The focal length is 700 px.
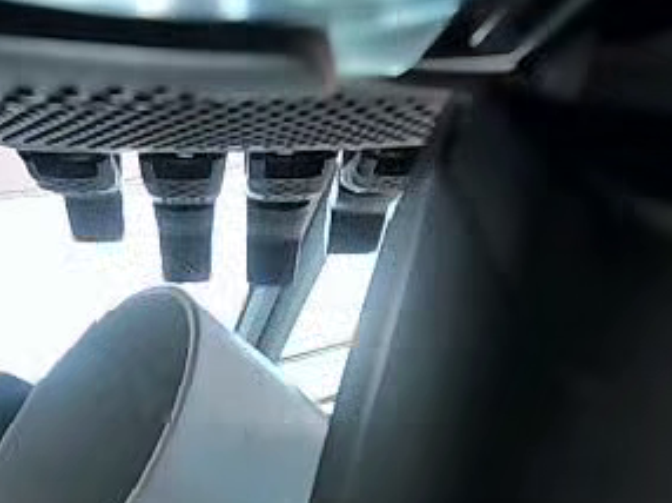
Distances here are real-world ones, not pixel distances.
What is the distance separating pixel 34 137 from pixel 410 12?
4.7 centimetres

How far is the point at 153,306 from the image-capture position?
0.508ft

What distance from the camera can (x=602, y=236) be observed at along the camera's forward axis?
0.05m

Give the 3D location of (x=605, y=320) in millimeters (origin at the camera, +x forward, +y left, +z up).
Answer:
(48, -17, -5)

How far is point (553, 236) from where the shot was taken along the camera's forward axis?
1.96 inches

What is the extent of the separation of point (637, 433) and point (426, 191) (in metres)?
0.02

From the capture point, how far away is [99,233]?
0.15 meters

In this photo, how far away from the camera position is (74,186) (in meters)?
0.13

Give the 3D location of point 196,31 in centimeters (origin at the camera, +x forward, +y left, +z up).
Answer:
(5.1, 1.0, 1.6)

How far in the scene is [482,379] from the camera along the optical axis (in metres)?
0.05

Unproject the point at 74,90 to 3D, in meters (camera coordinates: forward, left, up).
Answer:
(0.059, 0.022, 0.014)

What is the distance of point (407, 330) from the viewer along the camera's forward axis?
57 millimetres

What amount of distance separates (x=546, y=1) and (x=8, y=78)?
4.0 centimetres

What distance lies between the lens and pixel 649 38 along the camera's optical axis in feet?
0.17

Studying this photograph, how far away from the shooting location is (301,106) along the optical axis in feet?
0.21

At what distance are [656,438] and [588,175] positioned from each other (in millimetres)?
18
